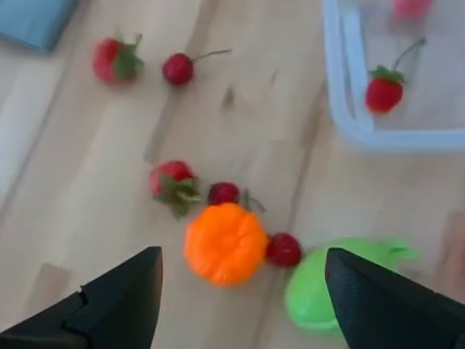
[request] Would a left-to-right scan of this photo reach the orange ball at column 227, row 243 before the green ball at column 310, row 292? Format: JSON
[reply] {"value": "yes"}
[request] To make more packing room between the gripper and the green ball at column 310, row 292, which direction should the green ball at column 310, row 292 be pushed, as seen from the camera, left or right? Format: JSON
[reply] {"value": "right"}
